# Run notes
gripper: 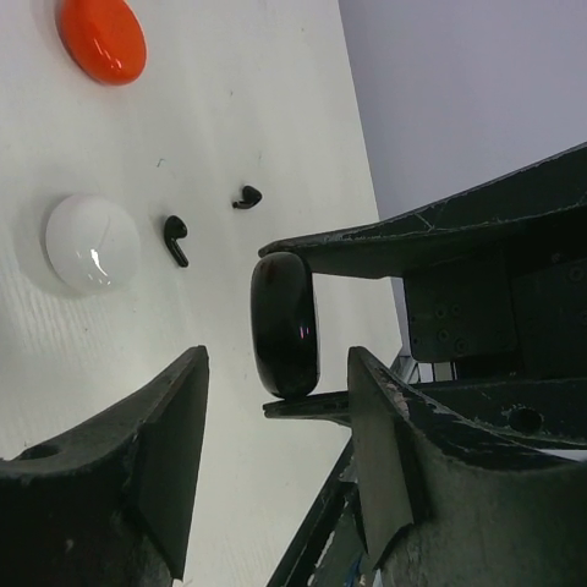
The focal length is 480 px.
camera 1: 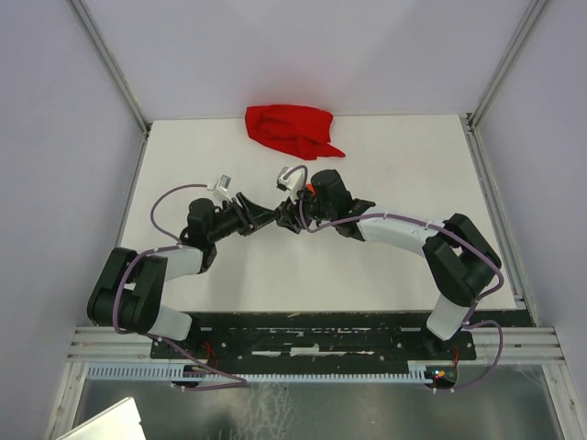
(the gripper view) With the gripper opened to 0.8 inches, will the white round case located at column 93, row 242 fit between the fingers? no
